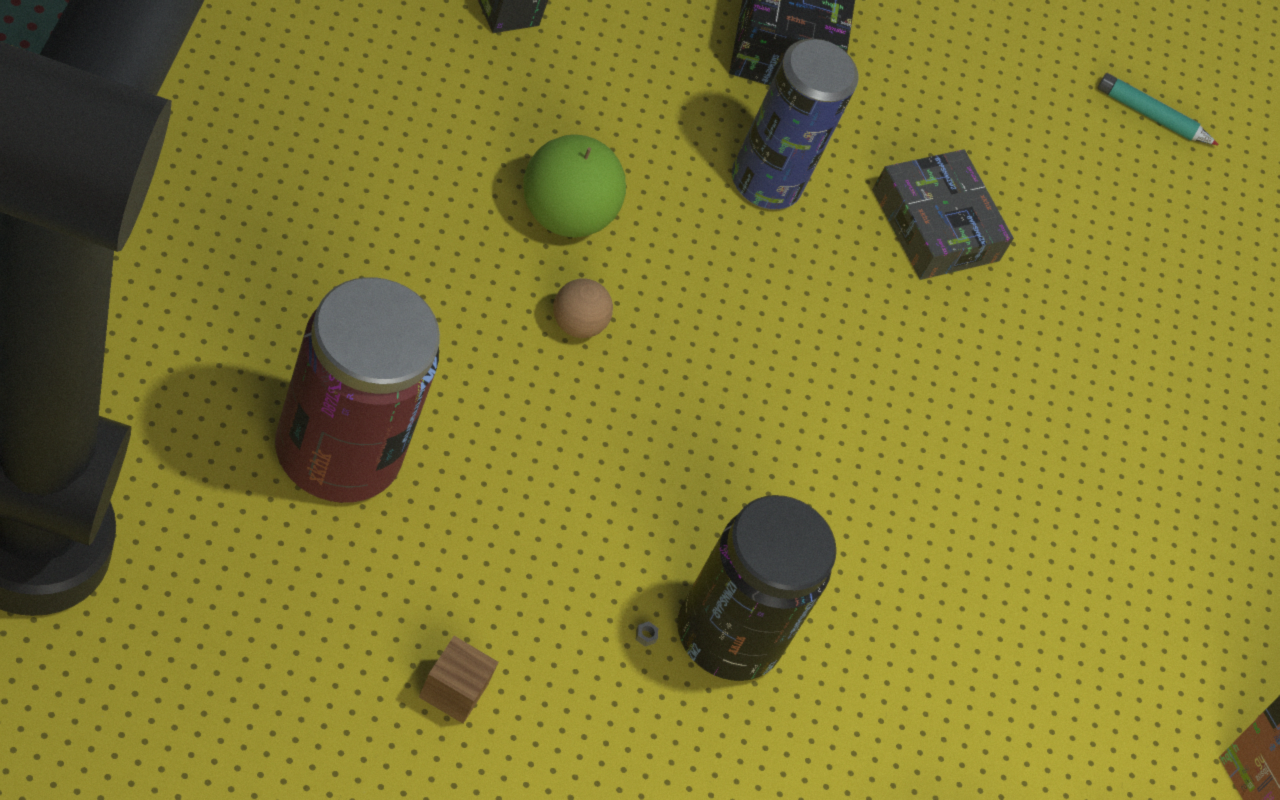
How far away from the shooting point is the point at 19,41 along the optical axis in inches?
106.89

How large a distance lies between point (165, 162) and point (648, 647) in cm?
46.2

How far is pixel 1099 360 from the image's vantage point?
2.043 metres

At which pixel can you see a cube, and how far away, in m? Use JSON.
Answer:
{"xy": [458, 679], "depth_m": 1.744}

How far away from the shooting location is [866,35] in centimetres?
215.1

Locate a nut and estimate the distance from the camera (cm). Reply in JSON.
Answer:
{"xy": [646, 628], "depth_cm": 183.0}

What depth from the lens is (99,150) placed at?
4.143 feet

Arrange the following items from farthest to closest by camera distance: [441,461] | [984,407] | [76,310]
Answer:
1. [984,407]
2. [441,461]
3. [76,310]

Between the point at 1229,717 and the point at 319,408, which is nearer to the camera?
the point at 319,408

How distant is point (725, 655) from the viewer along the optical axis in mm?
1798

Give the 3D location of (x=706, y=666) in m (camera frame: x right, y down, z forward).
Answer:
(0.042, 0.167, 1.817)

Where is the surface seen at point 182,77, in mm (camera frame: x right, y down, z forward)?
(-312, -220, 1971)

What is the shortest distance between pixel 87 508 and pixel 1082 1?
952mm

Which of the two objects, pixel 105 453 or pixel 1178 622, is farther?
pixel 1178 622

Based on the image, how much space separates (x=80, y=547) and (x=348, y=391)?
0.185 m

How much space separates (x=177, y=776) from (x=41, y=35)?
1207mm

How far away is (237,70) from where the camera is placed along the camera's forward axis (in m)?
1.986

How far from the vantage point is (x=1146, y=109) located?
2.169 m

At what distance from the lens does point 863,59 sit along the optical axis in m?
2.137
